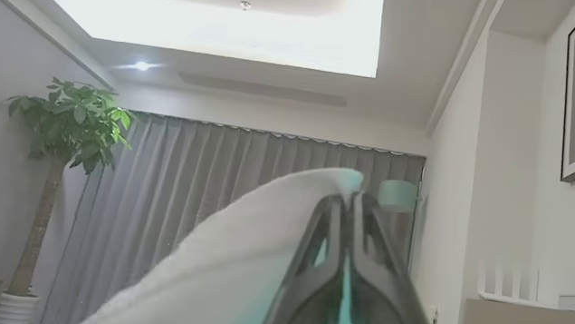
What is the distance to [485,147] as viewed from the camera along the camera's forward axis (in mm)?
1944

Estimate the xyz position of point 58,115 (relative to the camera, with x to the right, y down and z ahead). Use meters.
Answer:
(-1.678, -0.339, 3.514)

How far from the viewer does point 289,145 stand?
4.227 metres

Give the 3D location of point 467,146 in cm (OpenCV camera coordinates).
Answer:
(90.3, -7.8, 214.8)

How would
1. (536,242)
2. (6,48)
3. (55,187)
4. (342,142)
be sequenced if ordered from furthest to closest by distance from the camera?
(342,142) → (55,187) → (6,48) → (536,242)

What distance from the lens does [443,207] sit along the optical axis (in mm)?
2586

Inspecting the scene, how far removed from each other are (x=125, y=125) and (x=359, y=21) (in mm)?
2147

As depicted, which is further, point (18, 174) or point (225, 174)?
point (225, 174)

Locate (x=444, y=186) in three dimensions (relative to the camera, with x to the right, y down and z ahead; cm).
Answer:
(98.8, 15.4, 271.6)

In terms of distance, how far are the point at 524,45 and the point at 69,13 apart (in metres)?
3.138

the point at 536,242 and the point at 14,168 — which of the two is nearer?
the point at 536,242

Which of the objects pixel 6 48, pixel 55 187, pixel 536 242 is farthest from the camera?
pixel 55 187

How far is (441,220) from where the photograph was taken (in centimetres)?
257.7

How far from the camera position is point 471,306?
5.092 ft

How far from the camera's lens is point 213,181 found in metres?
4.222

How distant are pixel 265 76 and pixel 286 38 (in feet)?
2.040

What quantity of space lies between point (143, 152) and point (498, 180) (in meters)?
3.407

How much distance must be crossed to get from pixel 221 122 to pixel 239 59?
0.893 meters

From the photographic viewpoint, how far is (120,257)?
13.619ft

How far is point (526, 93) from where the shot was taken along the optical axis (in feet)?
6.507

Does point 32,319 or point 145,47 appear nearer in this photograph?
point 32,319

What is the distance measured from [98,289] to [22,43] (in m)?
2.087

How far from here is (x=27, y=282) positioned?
349.2 cm
